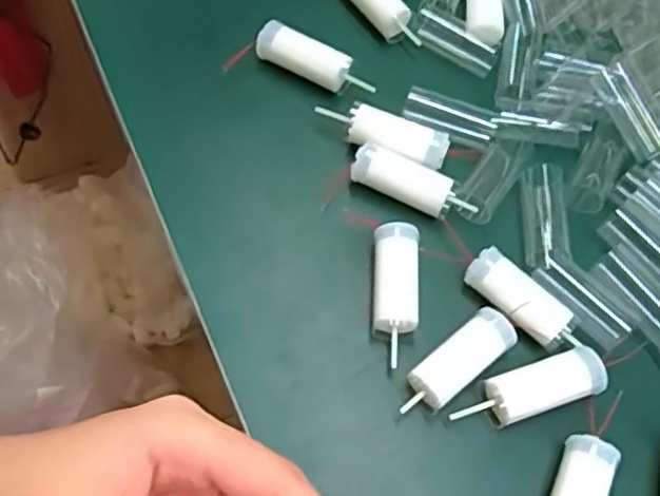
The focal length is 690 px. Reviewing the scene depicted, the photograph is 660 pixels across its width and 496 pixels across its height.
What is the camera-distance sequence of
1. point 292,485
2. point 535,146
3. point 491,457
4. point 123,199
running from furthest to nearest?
1. point 123,199
2. point 535,146
3. point 491,457
4. point 292,485

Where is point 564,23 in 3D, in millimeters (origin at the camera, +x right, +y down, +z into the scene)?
(129, -123, 380)

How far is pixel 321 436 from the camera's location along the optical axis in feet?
0.956

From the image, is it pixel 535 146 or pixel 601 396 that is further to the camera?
pixel 535 146

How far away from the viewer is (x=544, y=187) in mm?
348

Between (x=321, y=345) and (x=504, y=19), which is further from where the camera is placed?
(x=504, y=19)

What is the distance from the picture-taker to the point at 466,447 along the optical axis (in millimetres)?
293

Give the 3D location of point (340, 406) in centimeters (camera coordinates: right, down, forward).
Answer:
(0.4, 6.8, 29.7)

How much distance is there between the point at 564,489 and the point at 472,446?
0.129ft

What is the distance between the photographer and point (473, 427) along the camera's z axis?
0.973 feet

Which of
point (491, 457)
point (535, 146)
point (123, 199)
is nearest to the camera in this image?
point (491, 457)

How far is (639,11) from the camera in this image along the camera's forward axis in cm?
38.4

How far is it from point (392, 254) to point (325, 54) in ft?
0.398

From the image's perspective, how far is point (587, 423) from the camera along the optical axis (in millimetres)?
297

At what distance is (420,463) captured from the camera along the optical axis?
289 millimetres

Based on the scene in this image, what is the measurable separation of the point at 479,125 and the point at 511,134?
0.018 meters

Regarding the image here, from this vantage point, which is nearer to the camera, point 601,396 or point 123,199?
point 601,396

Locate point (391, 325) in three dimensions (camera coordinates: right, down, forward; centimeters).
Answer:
(2.7, 3.4, 30.0)

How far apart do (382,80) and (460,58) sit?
54 millimetres

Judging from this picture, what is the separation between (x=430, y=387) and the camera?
29.1 cm

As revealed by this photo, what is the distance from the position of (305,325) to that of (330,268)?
0.100 feet

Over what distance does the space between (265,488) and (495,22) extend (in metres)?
0.294

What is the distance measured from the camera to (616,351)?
30.7cm
